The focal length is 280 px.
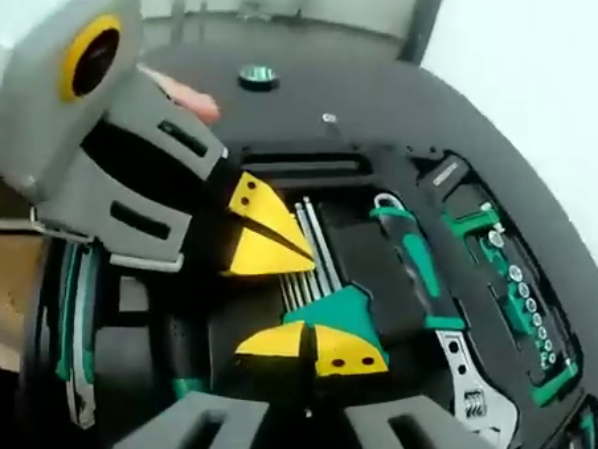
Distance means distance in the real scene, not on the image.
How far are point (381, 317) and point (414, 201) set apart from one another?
0.102 metres

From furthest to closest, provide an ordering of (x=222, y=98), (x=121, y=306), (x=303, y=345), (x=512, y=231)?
1. (x=222, y=98)
2. (x=512, y=231)
3. (x=121, y=306)
4. (x=303, y=345)

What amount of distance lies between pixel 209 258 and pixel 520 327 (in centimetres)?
20.8

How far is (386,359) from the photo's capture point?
0.419ft

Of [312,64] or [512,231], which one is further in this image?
[312,64]

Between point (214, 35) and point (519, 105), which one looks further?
point (214, 35)

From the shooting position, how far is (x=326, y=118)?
0.993 ft

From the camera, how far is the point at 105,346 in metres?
0.104

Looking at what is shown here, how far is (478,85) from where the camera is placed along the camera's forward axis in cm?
48.3

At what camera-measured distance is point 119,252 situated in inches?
3.65

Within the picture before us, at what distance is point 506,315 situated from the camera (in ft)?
0.497

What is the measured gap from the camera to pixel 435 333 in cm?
14.0

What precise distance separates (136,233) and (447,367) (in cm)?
16.7

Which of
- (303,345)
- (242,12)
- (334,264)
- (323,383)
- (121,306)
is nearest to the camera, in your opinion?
(323,383)

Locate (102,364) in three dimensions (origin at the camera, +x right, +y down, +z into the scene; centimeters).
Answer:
(-9.5, 7.0, 9.8)

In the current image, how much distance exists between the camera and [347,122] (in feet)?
1.009

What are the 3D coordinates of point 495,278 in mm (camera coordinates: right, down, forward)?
(146, 44, 170)

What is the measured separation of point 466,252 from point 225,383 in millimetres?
184

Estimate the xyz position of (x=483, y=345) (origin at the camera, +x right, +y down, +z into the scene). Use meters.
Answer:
(0.113, 0.079, 0.136)

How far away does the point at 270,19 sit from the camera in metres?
0.552

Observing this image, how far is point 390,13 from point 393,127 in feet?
1.742

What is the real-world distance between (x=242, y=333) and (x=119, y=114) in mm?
112
